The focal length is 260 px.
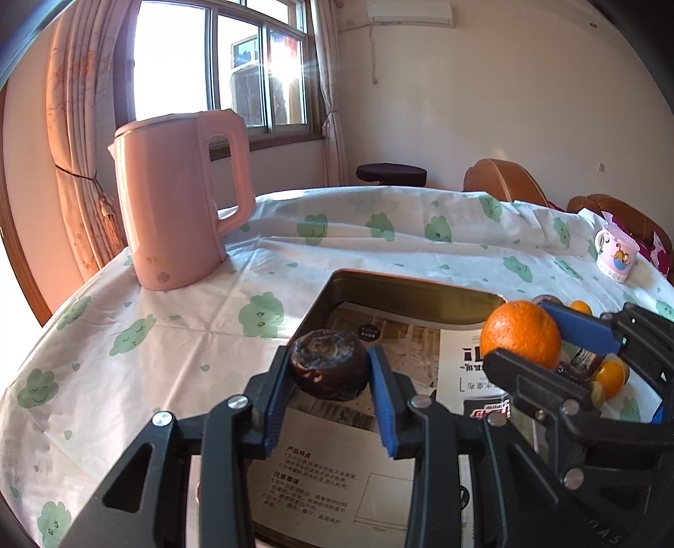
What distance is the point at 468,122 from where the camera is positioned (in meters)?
1.734

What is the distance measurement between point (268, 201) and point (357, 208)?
14.1 cm

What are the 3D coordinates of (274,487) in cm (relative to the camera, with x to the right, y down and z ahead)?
(-3.1, 11.2, 11.1)

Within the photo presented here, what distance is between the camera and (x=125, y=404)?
5.73 inches

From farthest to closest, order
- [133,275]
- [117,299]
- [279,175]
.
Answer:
[279,175], [133,275], [117,299]

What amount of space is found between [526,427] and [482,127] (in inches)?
100.72

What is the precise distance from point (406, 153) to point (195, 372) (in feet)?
8.212

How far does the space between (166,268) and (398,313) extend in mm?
270

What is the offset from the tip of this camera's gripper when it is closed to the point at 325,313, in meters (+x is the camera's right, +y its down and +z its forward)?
(-0.003, -0.014, 0.083)

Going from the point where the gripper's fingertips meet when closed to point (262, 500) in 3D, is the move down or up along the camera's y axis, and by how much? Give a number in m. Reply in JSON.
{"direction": "down", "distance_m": 0.082}

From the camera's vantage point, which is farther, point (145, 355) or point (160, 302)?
point (160, 302)

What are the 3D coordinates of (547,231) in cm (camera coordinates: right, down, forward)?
(39.8, -10.5, 33.7)

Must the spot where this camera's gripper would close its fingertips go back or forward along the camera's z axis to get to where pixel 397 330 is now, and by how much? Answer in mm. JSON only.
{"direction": "forward", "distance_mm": 83}

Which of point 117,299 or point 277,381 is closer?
point 277,381

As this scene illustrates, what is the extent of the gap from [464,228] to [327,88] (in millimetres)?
2110

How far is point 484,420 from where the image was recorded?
0.207 feet

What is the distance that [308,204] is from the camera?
37.5 cm

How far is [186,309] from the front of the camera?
0.247 metres

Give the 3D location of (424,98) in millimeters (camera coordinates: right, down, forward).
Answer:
(869, -1740, 1759)

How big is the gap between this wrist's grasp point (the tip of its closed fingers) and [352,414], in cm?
5.3

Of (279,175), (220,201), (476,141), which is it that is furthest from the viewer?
(476,141)

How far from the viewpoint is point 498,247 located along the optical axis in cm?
33.9

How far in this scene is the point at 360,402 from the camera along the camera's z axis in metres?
0.160

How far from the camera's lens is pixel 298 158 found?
5.840 ft

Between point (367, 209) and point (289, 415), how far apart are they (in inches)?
12.25

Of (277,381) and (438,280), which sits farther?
(438,280)

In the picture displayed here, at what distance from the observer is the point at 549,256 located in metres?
0.320
